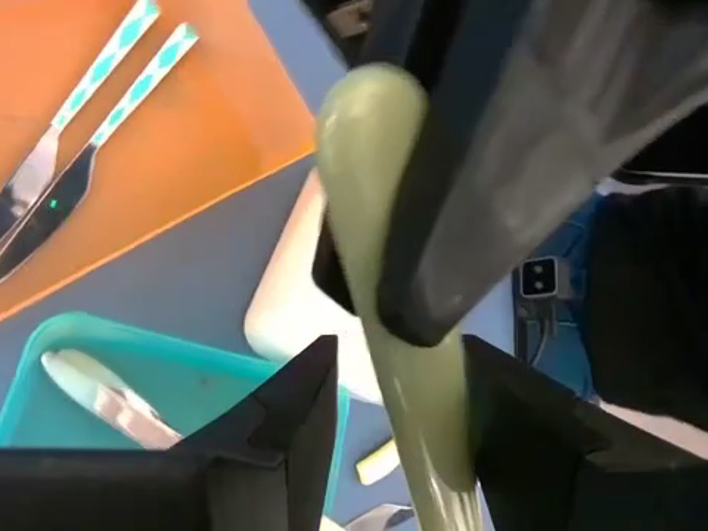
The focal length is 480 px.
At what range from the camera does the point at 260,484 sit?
0.05 metres

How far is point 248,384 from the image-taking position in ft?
1.11

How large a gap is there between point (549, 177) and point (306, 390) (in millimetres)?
51

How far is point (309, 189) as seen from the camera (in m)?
0.39

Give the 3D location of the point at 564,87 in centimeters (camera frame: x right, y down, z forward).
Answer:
(3.0, -2.6, 6.9)

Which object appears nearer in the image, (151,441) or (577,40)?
(577,40)

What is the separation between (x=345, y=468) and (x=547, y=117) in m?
0.36

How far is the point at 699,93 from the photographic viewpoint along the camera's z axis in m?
0.08

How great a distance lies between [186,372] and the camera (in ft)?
1.02

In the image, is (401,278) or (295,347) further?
(295,347)

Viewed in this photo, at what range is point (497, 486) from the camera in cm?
8.2

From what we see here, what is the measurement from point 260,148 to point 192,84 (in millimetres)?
68

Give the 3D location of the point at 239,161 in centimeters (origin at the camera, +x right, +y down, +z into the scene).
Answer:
(-8.9, -8.1, 37.3)

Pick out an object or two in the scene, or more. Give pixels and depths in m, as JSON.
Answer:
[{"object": "pale green-handled utensil", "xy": [382, 176], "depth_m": 0.070}]

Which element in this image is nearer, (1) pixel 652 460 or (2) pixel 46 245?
(1) pixel 652 460

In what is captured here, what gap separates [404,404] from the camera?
0.08m

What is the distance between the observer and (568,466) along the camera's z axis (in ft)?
0.20

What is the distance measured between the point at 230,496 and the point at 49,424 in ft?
0.96
